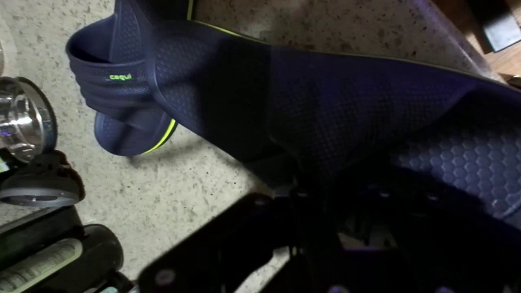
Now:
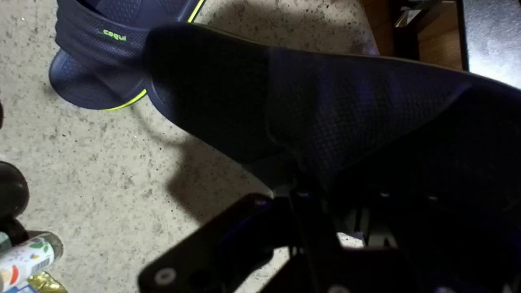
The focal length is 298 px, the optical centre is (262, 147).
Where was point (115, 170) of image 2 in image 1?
[178, 206]
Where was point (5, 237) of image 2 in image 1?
[115, 290]
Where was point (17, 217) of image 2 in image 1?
[120, 270]
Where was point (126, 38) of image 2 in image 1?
[131, 76]
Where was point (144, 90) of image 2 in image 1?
[172, 120]
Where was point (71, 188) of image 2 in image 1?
[150, 233]
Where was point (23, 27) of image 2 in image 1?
[72, 103]
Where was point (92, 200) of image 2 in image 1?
[169, 239]
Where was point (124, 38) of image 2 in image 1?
[129, 76]
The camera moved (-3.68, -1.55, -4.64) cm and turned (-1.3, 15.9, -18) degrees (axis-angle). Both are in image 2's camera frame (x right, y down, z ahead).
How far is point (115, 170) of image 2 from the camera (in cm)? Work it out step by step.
Same point in image 1: (178, 206)
Lens distortion: small
Without the rotation = (178, 206) rotated by (1.3, -15.9, 18) degrees = (64, 160)
Shift in x = 64 - 115 = -51 px
Pixels from centre = 64 - 262 = -198 px
Depth = (focal length * move right - pixels from centre * move ahead) / shift = (298 * (-3.68) - (-198) * (-4.64)) / (-51) = (-1096.64 - 918.72) / (-51) = -2015.36 / (-51) = 39.5 cm
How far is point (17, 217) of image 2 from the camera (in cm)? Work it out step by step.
Same point in image 1: (120, 270)
Lens distortion: small
Without the rotation = (120, 270) rotated by (1.3, -15.9, 18) degrees = (-38, 214)
Shift in x = -38 - 17 = -55 px
Pixels from centre = -38 - 262 = -300 px
Depth = (focal length * move right - pixels from centre * move ahead) / shift = (298 * (-3.68) - (-300) * (-4.64)) / (-55) = (-1096.64 - 1392) / (-55) = -2488.64 / (-55) = 45.2 cm
